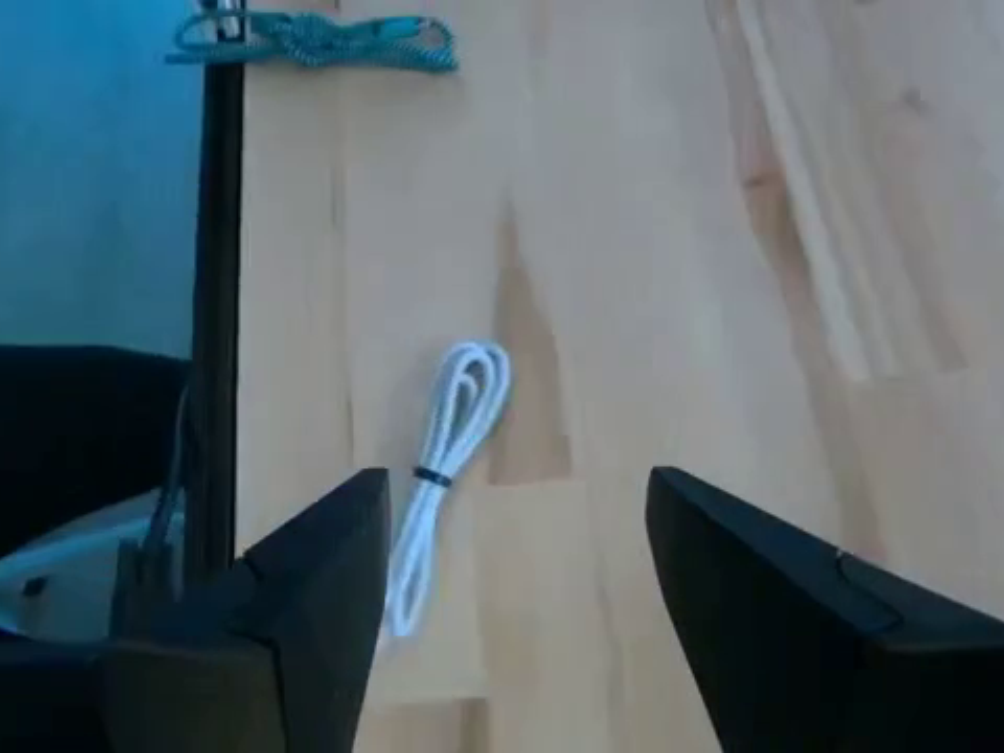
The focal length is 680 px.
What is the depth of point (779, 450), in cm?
22.5
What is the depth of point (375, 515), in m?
0.090
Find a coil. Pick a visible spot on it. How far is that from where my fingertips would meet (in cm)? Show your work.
Where the fingertips would meet: at (531, 492), depth ≈ 10.9 cm
Coil: at (442, 465), depth ≈ 24.2 cm
Forward = object depth - fingertip depth = 24.2 - 10.9 = 13.3 cm
Right of the fingertips ≈ -1.9 cm
Down from the fingertips ≈ 1.3 cm
Straight-line distance = sqrt(forward^2 + right^2 + down^2) = sqrt(13.3^2 + (-1.9)^2 + 1.3^2) = 13.5 cm
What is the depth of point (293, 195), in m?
0.306
